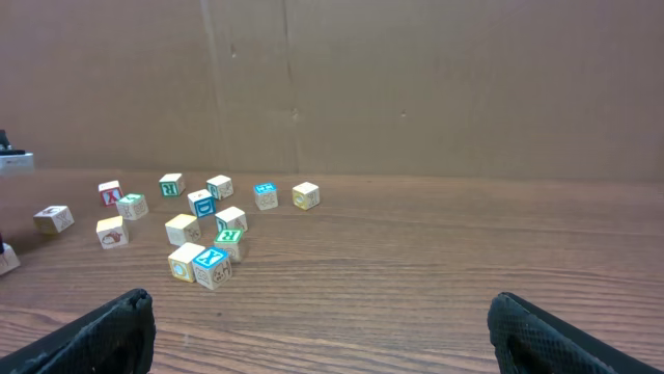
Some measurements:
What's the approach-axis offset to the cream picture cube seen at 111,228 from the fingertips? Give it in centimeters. 30.4 centimeters or so.
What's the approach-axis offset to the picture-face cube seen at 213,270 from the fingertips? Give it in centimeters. 21.8 centimeters or so.
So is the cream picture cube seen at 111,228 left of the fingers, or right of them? Left!
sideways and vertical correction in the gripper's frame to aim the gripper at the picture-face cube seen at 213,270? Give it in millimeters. The sideways and vertical offset from the gripper's axis to the picture-face cube seen at 213,270 is 126 millimeters left and 162 millimeters down.
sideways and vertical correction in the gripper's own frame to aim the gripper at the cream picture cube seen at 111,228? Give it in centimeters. Move the gripper 28.9 centimeters left and 16.3 centimeters down.
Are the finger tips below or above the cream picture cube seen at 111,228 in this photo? In the photo, the finger tips are below the cream picture cube seen at 111,228.
